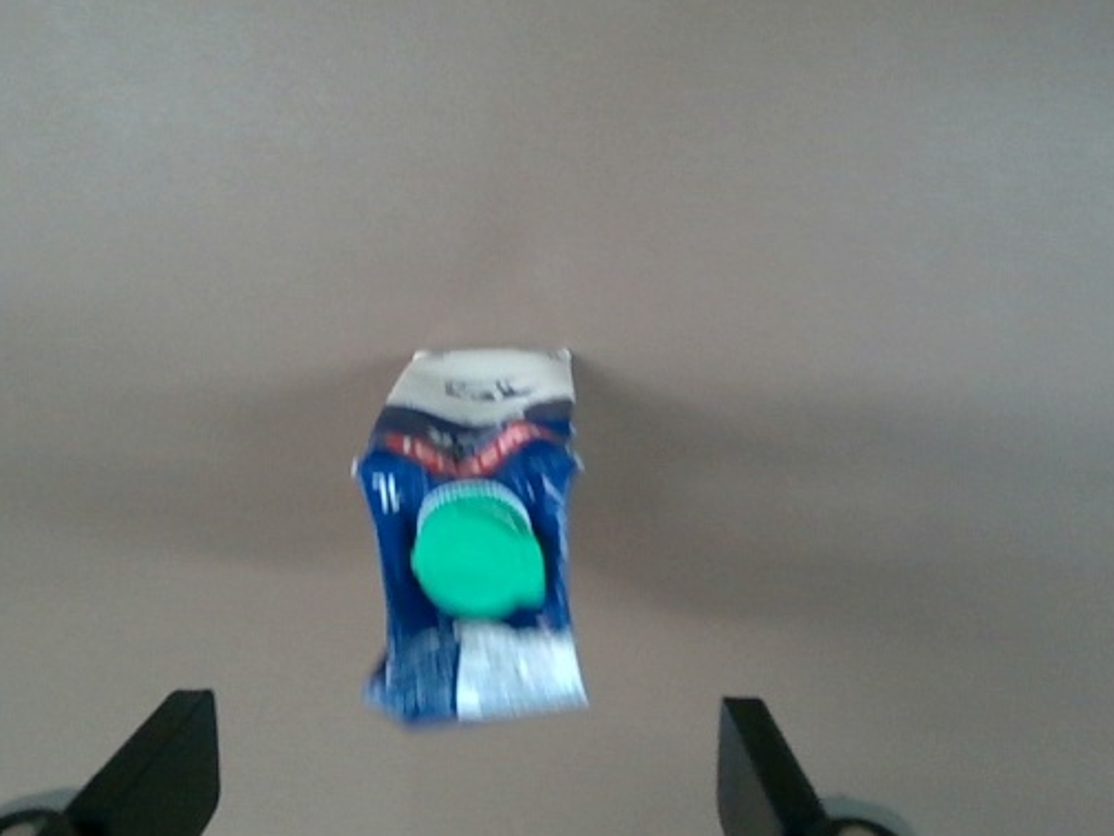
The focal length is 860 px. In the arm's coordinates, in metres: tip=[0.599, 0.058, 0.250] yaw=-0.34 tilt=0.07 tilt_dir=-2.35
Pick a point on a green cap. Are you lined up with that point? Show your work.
Green cap: at (475, 559)
Spot straight below the gripper: (496, 593)
Offset right in the picture ≈ -0.005 m
Offset up in the picture ≈ 0.009 m
Picture right, in the arm's axes = (cos(yaw), sin(yaw)) = (cos(-0.34), sin(-0.34)) = (0.943, -0.333)
Picture up, in the arm's axes = (-sin(yaw), cos(yaw)) = (0.333, 0.943)
Move = offset right × picture right + offset up × picture up = -0.005 × (0.943, -0.333) + 0.009 × (0.333, 0.943) = (-0.002, 0.010) m
Target = tip + move = (0.599, 0.058) + (-0.002, 0.010) = (0.597, 0.068) m
Length of the move = √((-0.002)² + 0.010²) = 0.010 m
Lined up (within 0.02 m)? 0.010 < 0.02, so yes
